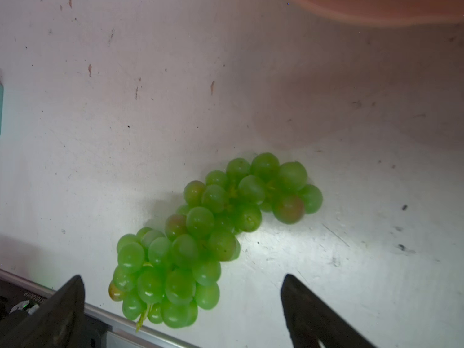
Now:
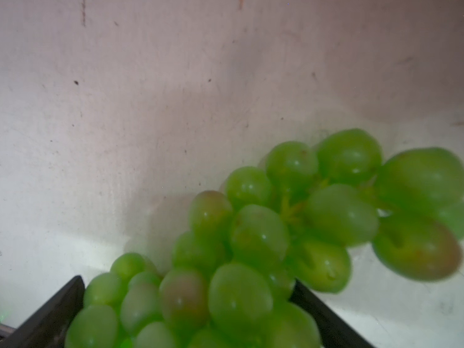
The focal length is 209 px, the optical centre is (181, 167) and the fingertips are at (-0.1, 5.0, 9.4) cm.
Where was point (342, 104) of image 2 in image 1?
[261, 140]
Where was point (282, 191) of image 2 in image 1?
[231, 181]
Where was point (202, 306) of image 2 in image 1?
[183, 225]
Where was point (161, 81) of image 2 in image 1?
[173, 127]
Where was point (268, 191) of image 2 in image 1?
[225, 181]
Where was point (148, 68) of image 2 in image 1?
[166, 120]
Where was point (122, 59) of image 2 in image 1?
[153, 115]
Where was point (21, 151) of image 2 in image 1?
[91, 164]
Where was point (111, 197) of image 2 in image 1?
[141, 191]
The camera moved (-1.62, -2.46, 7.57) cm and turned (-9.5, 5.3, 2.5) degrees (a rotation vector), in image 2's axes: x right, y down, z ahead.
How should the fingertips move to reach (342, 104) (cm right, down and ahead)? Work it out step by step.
Match in image 1: (261, 140)
Lens distortion: small
With the camera's turn undone = (261, 140) rotated by (9.5, -5.3, -2.5) degrees = (240, 102)
Shift in x = 240 - 342 = -102 px
Pixels from centre = 240 - 181 = 59 px
Depth = (focal length * move right - pixels from centre * move ahead) / shift = (209 * (-1.62) - 59 * 7.57) / (-102) = (-338.58 - 446.63) / (-102) = -785.21 / (-102) = 7.7 cm
Right of the camera = (x - centre x) * depth / focal length = (342 - 181) * 7.7 / 209 = 5.9 cm
Down from the camera = (y - centre y) * depth / focal length = (104 - 167) * 7.7 / 209 = -2.3 cm
Offset = (right, down, depth) - fingertips = (5.9, -2.3, 7.7) - (-0.1, 5.0, 9.4) = (6.0, -7.3, -1.7) cm
Between the fingers? no
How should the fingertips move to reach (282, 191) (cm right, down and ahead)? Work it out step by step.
Match in image 1: (231, 181)
Lens distortion: small
With the camera's turn undone = (231, 181) rotated by (9.5, -5.3, -2.5) degrees = (211, 145)
Shift in x = 211 - 282 = -71 px
Pixels from centre = 211 - 181 = 30 px
Depth = (focal length * move right - pixels from centre * move ahead) / shift = (209 * (-1.62) - 30 * 7.57) / (-71) = (-338.58 - 227.1) / (-71) = -565.68 / (-71) = 8.0 cm
Right of the camera = (x - centre x) * depth / focal length = (282 - 181) * 8.0 / 209 = 3.9 cm
Down from the camera = (y - centre y) * depth / focal length = (191 - 167) * 8.0 / 209 = 0.9 cm
Offset = (right, down, depth) - fingertips = (3.9, 0.9, 8.0) - (-0.1, 5.0, 9.4) = (4.0, -4.1, -1.4) cm
Between the fingers? no
